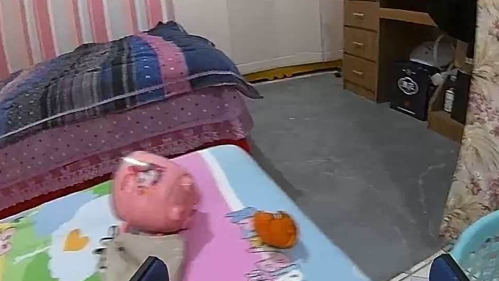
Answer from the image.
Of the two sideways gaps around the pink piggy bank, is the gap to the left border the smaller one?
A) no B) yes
B
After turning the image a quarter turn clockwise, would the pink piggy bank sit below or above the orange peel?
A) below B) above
B
